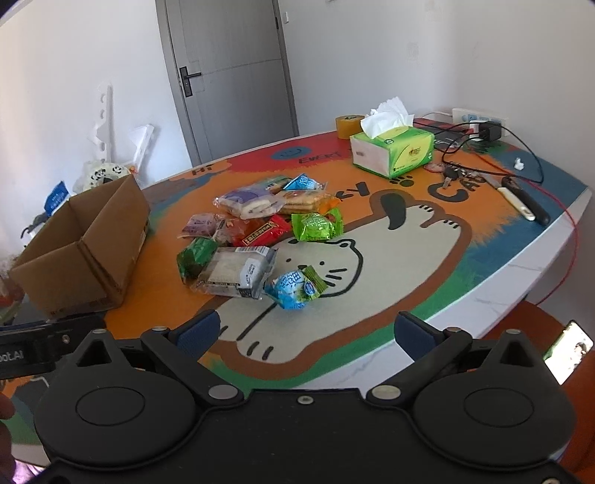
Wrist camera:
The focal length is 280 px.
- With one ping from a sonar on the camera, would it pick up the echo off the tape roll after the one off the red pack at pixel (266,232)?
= yes
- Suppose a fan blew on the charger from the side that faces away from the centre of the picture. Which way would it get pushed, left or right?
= left
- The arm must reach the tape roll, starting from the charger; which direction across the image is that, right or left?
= left
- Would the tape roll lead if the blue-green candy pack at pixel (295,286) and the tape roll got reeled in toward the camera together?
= no
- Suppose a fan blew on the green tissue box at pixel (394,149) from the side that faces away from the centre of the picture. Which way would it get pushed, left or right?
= left
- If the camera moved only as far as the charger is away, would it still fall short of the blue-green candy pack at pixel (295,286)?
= no
